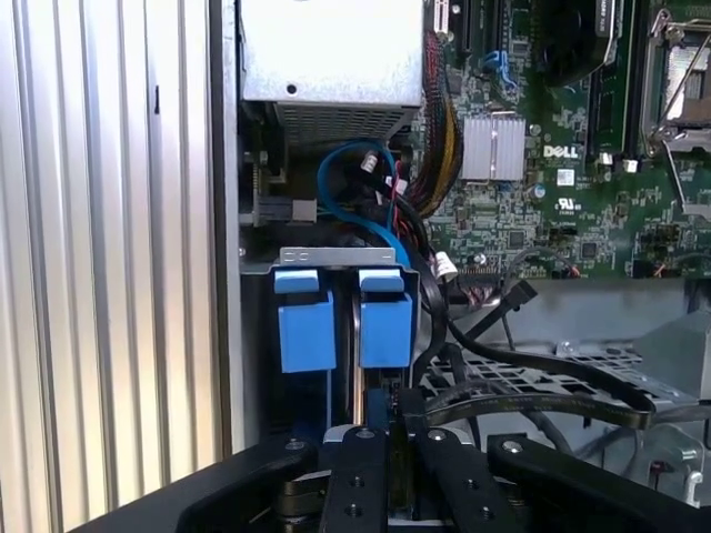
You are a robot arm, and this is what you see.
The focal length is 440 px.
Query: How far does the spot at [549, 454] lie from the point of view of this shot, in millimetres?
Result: around 104 millimetres
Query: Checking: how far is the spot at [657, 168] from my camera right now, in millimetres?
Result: around 322 millimetres
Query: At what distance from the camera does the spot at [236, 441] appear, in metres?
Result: around 0.16 metres
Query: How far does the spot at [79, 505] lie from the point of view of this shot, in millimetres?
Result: around 319 millimetres
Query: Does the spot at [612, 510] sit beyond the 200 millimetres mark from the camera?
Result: no
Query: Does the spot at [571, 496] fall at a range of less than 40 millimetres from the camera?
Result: no
